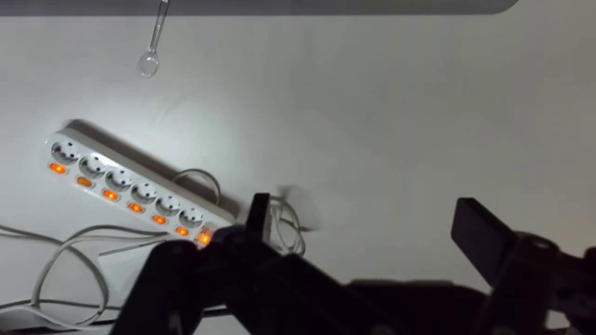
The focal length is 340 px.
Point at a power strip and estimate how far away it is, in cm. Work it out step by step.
Pixel: (91, 166)
Endpoints: (124, 210), (146, 168)
Size in the image = √((146 − 124)² + (210 − 168)²) = 47 px
True size ≈ 7.8 cm
Distance from the camera = focal length × true size / size in the image = 340 × 7.8 / 47 = 56.4 cm
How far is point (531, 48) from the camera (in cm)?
59.0
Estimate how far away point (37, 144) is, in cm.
54.5
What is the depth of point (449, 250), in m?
0.731
